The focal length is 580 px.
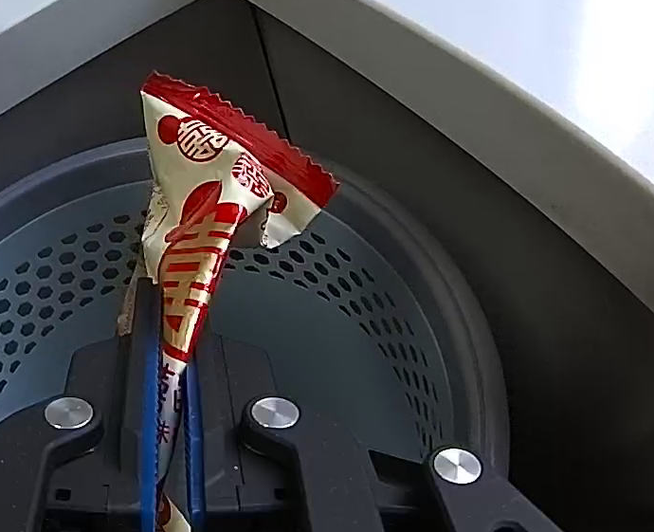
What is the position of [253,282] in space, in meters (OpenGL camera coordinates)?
(-0.039, -0.009, -0.315)

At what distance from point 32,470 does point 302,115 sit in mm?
288

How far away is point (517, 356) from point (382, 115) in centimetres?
12.1

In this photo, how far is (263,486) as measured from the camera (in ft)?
0.249

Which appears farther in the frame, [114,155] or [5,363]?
[5,363]

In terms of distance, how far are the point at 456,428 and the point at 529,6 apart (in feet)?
0.437

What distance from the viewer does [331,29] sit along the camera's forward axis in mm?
205

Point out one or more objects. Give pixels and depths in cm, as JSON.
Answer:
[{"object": "bin", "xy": [372, 324], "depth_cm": 27.5}]

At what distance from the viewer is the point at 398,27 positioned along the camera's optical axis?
6.72 inches

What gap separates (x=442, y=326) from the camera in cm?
19.7

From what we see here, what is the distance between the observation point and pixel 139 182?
260mm

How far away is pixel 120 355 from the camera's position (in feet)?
0.312

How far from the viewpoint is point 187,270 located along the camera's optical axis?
0.343ft

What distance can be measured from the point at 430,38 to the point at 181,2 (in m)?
0.145

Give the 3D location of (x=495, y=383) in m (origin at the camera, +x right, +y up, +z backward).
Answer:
(0.055, -0.038, -0.179)

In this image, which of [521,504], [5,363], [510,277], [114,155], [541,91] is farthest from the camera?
[5,363]

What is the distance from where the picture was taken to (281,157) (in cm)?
11.8

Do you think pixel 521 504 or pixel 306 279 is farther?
pixel 306 279
